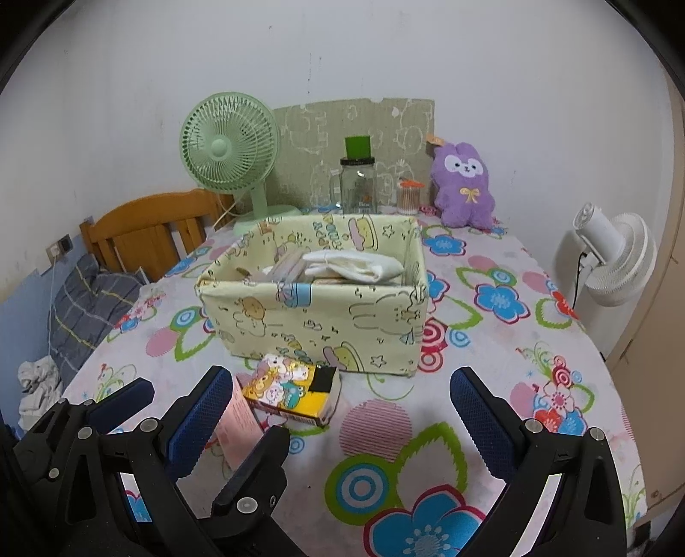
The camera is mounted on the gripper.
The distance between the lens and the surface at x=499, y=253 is 398 mm.
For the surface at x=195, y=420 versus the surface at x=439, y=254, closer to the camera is the surface at x=195, y=420.
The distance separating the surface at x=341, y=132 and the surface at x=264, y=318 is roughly 538 mm.
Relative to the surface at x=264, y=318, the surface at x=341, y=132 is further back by 343 mm.
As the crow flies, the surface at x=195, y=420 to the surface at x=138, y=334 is 335 mm.
